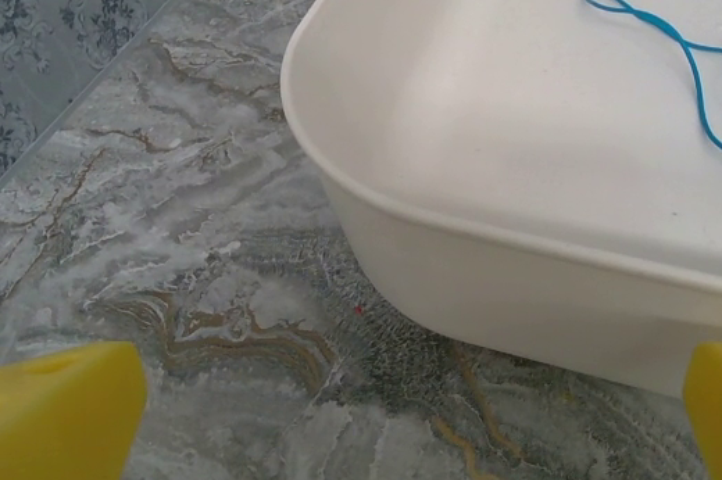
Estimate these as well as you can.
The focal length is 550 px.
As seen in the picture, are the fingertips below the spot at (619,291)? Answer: yes
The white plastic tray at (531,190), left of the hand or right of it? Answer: right
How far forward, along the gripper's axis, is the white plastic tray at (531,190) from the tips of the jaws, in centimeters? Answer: about 10.2 centimeters
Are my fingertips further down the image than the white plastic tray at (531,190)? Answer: yes
